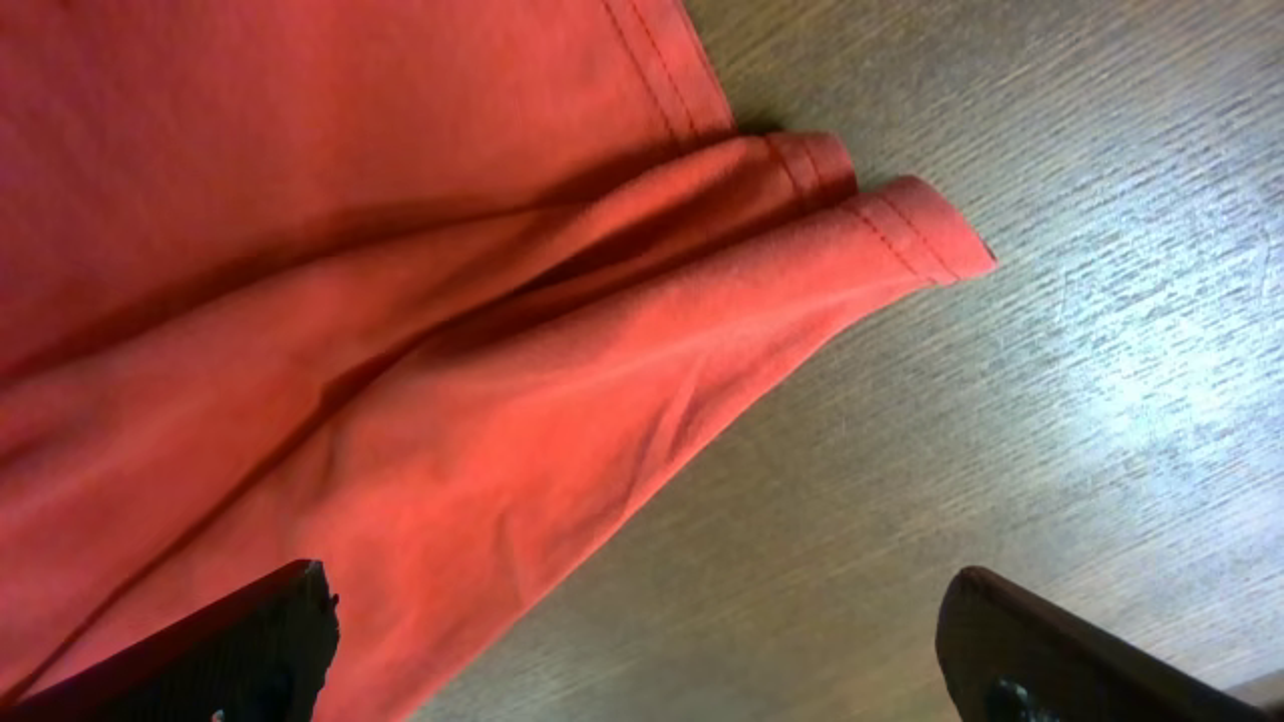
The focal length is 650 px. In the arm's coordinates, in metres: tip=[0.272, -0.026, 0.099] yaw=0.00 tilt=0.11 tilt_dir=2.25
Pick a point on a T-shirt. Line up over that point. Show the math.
T-shirt: pixel (422, 269)
Spot straight below the gripper: (663, 362)
Offset right in the picture ≈ -0.069 m
Offset up in the picture ≈ 0.026 m
Picture right, in the arm's axes = (cos(yaw), sin(yaw)) = (cos(0.00), sin(0.00)) = (1.000, 0.000)
Picture up, in the arm's axes = (-sin(yaw), cos(yaw)) = (0.000, 1.000)
Move = offset right · picture right + offset up · picture up = -0.069 · (1.000, 0.000) + 0.026 · (0.000, 1.000) = (-0.069, 0.026) m
New position = tip + move = (0.272, -0.026) + (-0.069, 0.026) = (0.203, 0.000) m
Distance to move = √((-0.069)² + 0.026²) = 0.074 m
Already lined up (within 0.02 m)? 0.074 ≥ 0.02, so no
